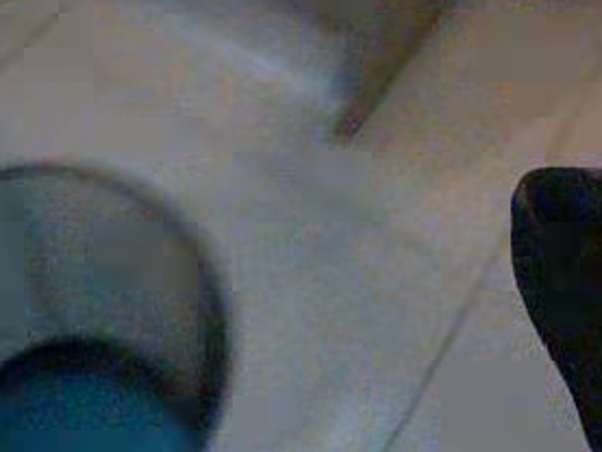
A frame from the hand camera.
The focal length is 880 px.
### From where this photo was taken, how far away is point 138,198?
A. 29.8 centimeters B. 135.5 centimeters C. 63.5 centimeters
C.

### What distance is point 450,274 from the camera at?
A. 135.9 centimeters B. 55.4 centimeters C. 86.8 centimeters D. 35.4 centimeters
C.

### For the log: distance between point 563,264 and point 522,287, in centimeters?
1.3 centimeters

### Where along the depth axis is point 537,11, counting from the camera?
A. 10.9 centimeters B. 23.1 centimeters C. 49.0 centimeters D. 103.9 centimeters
D.

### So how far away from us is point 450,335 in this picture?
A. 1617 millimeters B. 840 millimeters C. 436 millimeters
B.

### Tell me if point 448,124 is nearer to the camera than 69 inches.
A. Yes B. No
A.

